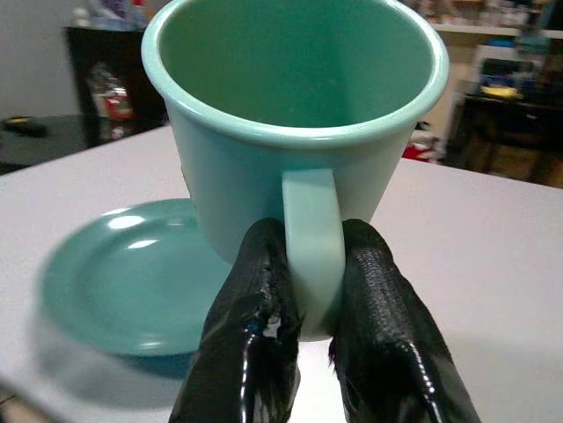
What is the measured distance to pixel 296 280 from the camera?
0.07 m

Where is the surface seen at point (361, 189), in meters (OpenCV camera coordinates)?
(0.022, -0.005, 0.097)

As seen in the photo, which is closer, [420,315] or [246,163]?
[420,315]

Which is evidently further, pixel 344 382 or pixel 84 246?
pixel 84 246

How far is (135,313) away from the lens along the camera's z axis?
278 mm

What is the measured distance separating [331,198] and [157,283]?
10.52 inches

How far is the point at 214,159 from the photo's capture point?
92 mm

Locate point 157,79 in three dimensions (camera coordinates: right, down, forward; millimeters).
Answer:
(-31, -32, 88)

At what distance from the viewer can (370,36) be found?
0.408 ft

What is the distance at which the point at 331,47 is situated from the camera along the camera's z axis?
0.445ft

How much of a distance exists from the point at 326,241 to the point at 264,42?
0.09 meters

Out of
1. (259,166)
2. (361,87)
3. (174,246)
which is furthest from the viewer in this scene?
(174,246)

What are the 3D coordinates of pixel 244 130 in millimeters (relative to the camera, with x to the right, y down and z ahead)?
(-8, -17, 77)

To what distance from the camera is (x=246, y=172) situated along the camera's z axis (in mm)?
89

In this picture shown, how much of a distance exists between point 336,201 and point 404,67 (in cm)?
6.1

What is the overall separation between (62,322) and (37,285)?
0.233 ft

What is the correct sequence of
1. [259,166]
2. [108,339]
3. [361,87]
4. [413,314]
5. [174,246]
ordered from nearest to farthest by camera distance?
[413,314], [259,166], [361,87], [108,339], [174,246]

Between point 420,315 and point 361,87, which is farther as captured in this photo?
point 361,87

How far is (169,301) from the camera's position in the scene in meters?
0.29

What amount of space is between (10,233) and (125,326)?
0.21 m

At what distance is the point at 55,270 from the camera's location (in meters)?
0.29

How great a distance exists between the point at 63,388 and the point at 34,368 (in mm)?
29

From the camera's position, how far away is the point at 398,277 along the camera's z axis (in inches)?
2.60
